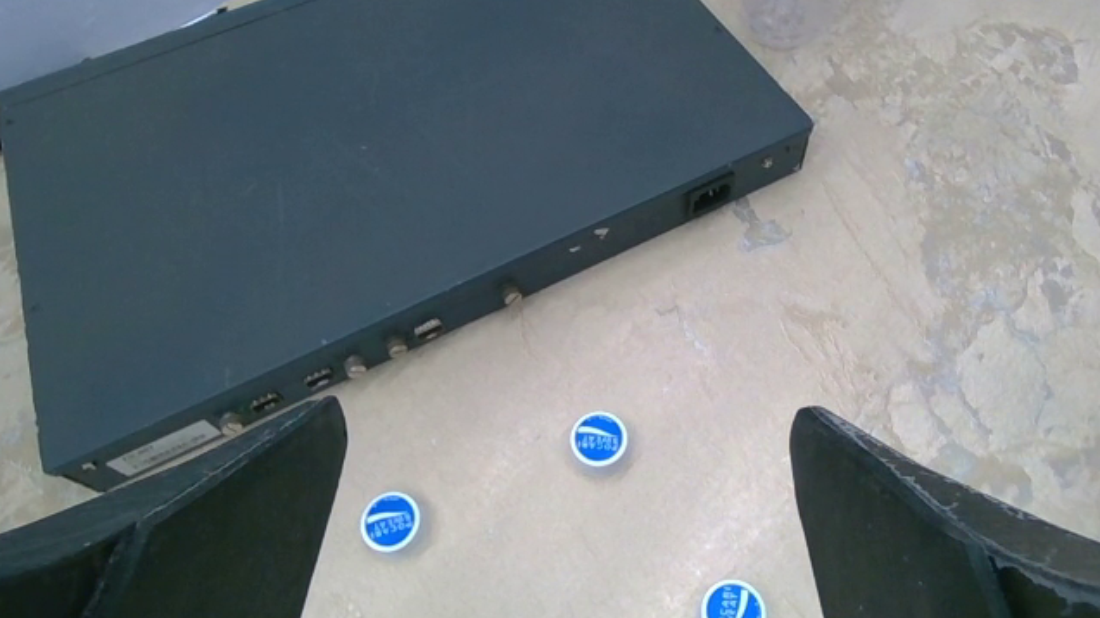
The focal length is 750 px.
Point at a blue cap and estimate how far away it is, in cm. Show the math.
Position in the image: (391, 515)
Opposite edges: (361, 522), (420, 522)
Size in pixels = 420 - 361 = 59 px
True size ≈ 2.9 cm
Depth = focal length * true size / size in pixels = 750 * 2.9 / 59 = 36.9 cm
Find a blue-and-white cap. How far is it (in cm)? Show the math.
Position in the image: (600, 430)
Opposite edges: (570, 439), (627, 439)
Size in pixels = 627 - 570 = 57 px
True size ≈ 2.9 cm
Depth = focal length * true size / size in pixels = 750 * 2.9 / 57 = 38.2 cm
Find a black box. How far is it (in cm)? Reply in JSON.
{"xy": [361, 157], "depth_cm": 44.2}
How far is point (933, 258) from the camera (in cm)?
44.0
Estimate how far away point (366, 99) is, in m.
0.467
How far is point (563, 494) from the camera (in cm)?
37.9
